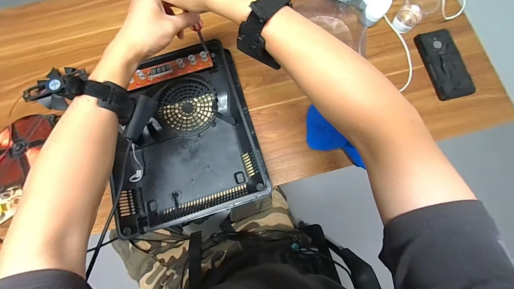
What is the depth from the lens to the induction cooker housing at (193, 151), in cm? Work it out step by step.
Edges: (151, 58), (199, 218)
Actual size across the view ≈ 34.1 cm
Apparent size = √((199 − 151)² + (218 − 58)²) = 167 px
Focal length ≈ 230 px
Distance = focal length × actual size / apparent size = 230 × 34.1 / 167 = 47.0 cm
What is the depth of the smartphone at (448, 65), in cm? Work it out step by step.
Edges: (430, 31), (459, 97)
Actual size across the view ≈ 16.4 cm
Apparent size = √((459 − 430)² + (97 − 31)²) = 72 px
Distance = focal length × actual size / apparent size = 230 × 16.4 / 72 = 52.4 cm
